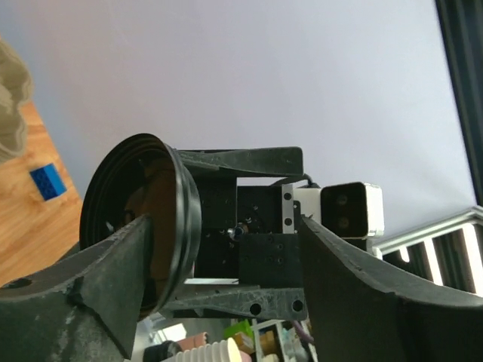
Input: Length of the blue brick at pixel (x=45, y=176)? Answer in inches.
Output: 2.4 inches
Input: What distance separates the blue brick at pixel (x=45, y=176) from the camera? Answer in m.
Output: 0.625 meters
